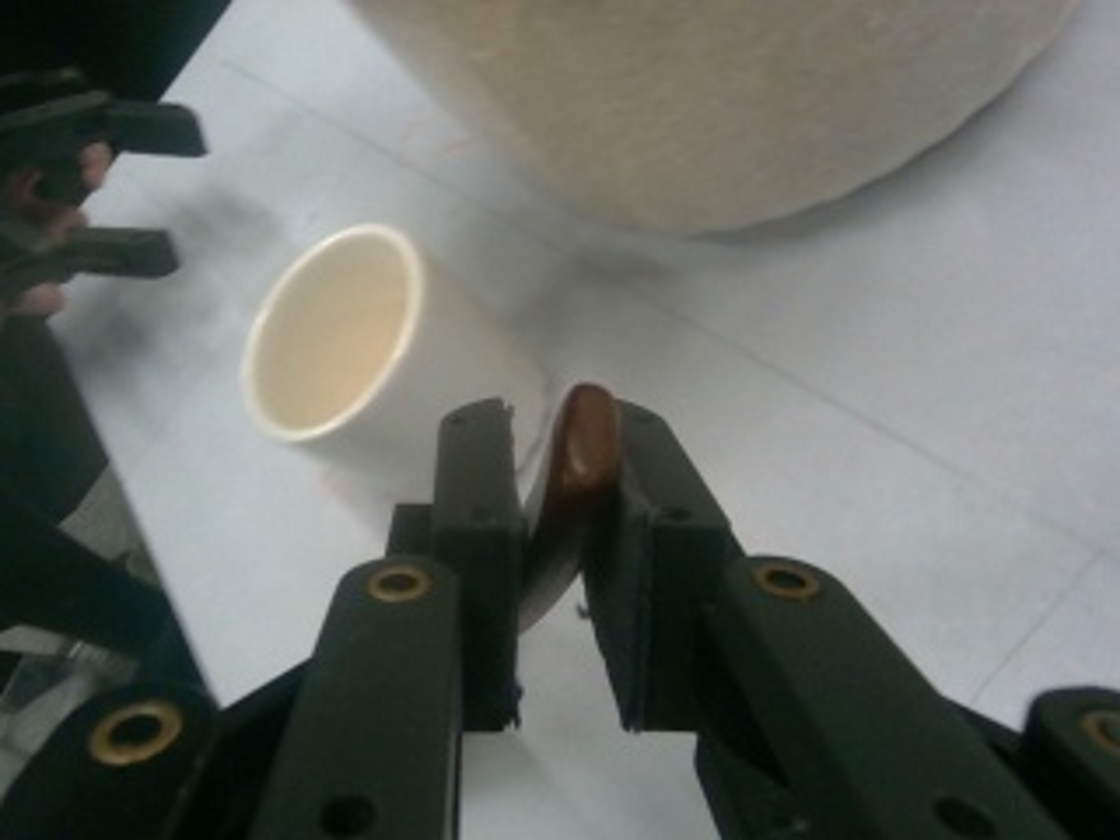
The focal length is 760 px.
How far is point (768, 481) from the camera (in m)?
0.188
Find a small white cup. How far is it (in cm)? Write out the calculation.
Position in the image: (358, 404)
Endpoints: (322, 460), (468, 294)
Span in pixels = √((468 - 322)² + (460 - 294)²) = 221 px
True span ≈ 5.7 cm
Depth = focal length × true span / span in pixels = 760 × 5.7 / 221 = 19.6 cm
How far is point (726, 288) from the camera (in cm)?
21.5
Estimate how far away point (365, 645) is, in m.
0.062
